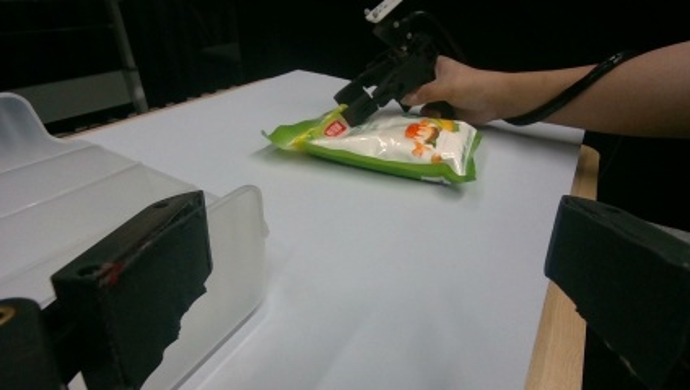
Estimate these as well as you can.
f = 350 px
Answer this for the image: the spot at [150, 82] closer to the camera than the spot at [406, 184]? No.
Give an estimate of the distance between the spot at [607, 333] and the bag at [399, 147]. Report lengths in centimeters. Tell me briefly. Estimated: 28.0 cm.
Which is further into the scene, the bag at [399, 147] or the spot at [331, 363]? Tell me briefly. Probably the bag at [399, 147].
